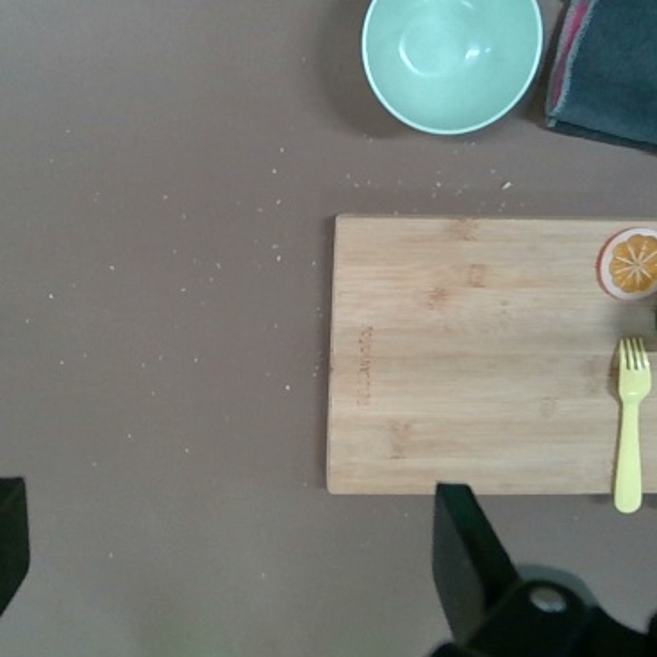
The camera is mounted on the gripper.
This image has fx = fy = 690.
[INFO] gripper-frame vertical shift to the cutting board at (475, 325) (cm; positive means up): -4.6
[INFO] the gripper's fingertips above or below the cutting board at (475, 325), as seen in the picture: below
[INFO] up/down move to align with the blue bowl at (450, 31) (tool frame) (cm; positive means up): 17.4
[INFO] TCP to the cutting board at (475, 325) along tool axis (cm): 37.5
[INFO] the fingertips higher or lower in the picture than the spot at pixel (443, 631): higher
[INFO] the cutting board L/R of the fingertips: right
